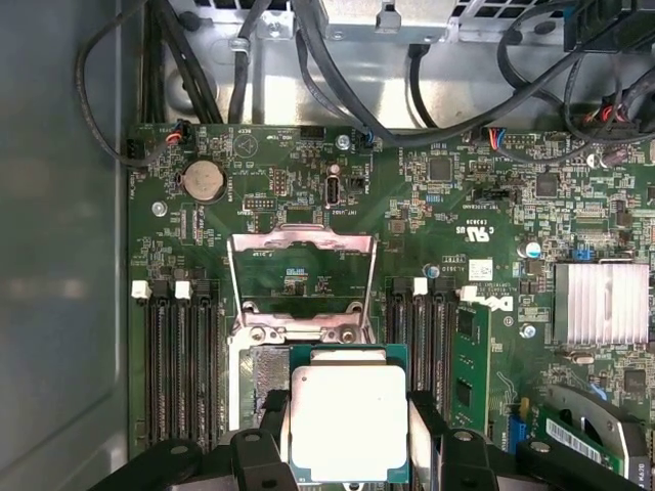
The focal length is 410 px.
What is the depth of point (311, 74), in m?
0.225
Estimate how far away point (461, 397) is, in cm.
20.0
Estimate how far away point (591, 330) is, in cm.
20.8
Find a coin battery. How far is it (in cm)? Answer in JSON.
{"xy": [202, 179], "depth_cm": 20.4}
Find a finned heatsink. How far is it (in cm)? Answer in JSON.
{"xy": [604, 303], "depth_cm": 20.9}
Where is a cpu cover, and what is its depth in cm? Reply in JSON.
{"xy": [298, 235], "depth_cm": 16.6}
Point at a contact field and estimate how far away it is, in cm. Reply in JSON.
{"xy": [267, 372], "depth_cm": 20.8}
